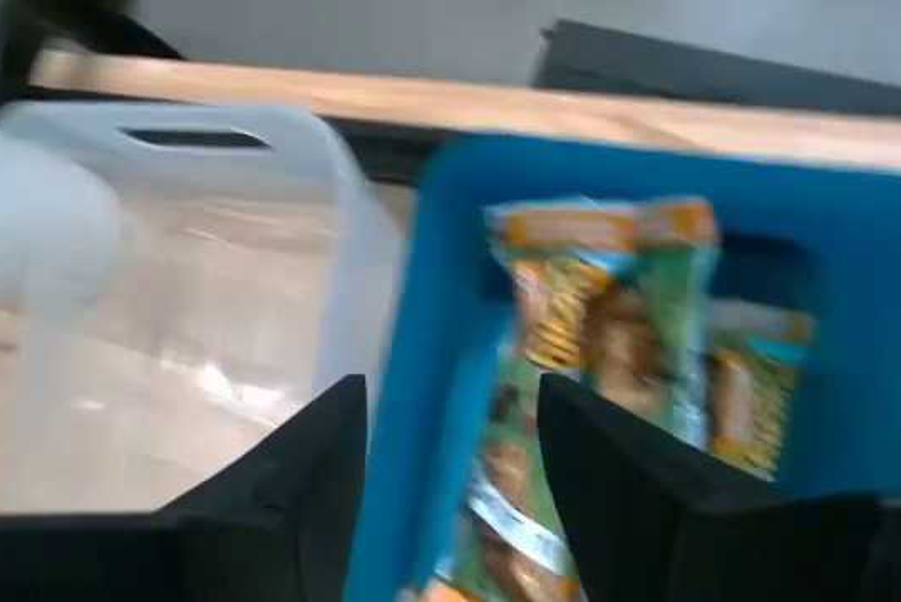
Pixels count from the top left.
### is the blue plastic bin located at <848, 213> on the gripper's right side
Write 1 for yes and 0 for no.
1

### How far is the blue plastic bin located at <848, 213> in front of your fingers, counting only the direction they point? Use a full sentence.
The approach depth from the fingertips to the blue plastic bin located at <848, 213> is about 0.037 metres.

